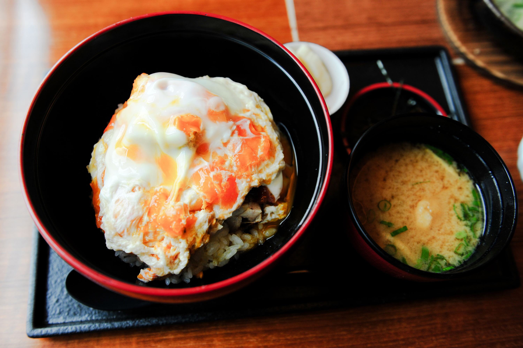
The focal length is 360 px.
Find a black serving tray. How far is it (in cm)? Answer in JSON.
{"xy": [305, 259], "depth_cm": 27.0}
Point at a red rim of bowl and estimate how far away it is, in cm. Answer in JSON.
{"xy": [185, 291], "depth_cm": 19.1}
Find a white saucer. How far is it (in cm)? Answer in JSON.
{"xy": [333, 72], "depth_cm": 31.2}
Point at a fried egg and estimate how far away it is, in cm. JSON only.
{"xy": [180, 165], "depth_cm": 22.1}
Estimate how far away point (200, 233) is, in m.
0.210
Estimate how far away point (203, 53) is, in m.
0.259
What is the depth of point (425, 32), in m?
0.359
